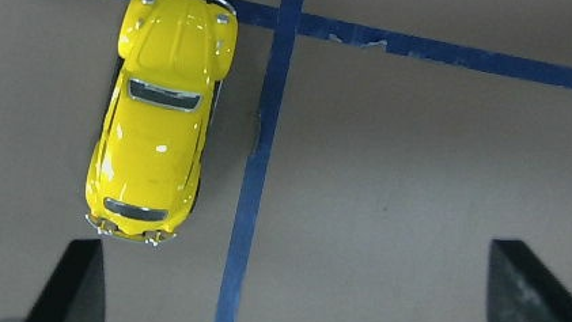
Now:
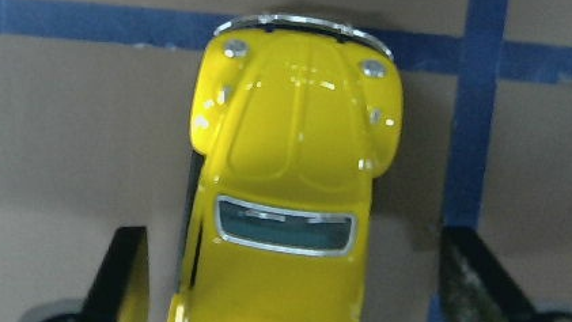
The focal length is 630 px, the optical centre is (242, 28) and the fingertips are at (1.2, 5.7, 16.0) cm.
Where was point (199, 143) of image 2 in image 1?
[122, 51]
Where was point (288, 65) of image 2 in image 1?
[176, 12]
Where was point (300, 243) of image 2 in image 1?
[171, 104]
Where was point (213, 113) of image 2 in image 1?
[132, 34]
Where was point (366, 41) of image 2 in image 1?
[222, 4]
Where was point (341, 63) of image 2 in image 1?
[205, 14]
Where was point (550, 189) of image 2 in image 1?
[320, 99]
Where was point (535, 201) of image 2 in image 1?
[311, 105]
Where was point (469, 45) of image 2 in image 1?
[282, 13]
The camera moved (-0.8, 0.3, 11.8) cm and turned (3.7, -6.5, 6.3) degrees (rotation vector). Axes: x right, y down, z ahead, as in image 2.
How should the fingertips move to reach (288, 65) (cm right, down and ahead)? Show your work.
In image 1: (176, 12)
Lens distortion: small
Without the rotation = (176, 12) rotated by (-3.7, 6.5, -6.3) degrees = (248, 56)
Disparity in x = 248 - 288 = -40 px
Pixels from centre = 248 - 242 = 6 px
Depth = (focal length * move right - pixels from centre * move ahead) / disparity = (630 * (-0.8) - 6 * 11.8) / (-40) = (-504 - 70.8) / (-40) = -574.8 / (-40) = 14.4 cm
Right of the camera = (x - centre x) * depth / focal length = (288 - 242) * 14.4 / 630 = 1.1 cm
Down from the camera = (y - centre y) * depth / focal length = (65 - 28) * 14.4 / 630 = 0.8 cm
From the fingertips = (right, down, depth) - fingertips = (1.1, 0.8, 14.4) - (1.2, 5.7, 16.0) = (-0.1, -4.9, -1.6) cm
Between the fingers? no
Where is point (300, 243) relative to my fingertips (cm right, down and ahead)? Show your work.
In image 1: (171, 104)
Lens distortion: small
Without the rotation = (171, 104) rotated by (-3.7, 6.5, -6.3) degrees = (253, 149)
Disparity in y = 149 - 243 = -94 px
Pixels from centre = 149 - 28 = 121 px
Depth = (focal length * move down - pixels from centre * move ahead) / disparity = (630 * 0.3 - 121 * 11.8) / (-94) = (189 - 1427.8) / (-94) = -1238.8 / (-94) = 13.2 cm
Right of the camera = (x - centre x) * depth / focal length = (300 - 242) * 13.2 / 630 = 1.2 cm
Down from the camera = (y - centre y) * depth / focal length = (243 - 28) * 13.2 / 630 = 4.5 cm
From the fingertips = (right, down, depth) - fingertips = (1.2, 4.5, 13.2) - (1.2, 5.7, 16.0) = (0.0, -1.2, -2.8) cm
Between the fingers? maybe
